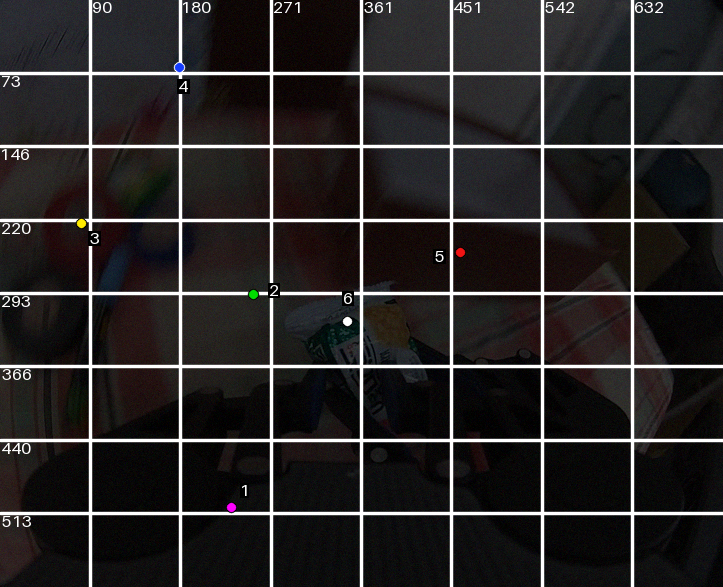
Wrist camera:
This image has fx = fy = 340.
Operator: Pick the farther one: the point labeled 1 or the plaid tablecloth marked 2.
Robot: plaid tablecloth marked 2
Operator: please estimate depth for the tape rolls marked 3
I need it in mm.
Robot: 187
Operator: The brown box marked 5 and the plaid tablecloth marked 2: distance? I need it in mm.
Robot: 153
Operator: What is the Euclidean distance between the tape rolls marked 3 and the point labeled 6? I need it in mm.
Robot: 211
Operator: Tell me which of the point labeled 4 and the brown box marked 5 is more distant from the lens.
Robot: point labeled 4
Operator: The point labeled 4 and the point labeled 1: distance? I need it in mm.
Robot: 440
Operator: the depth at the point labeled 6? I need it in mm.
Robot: 157
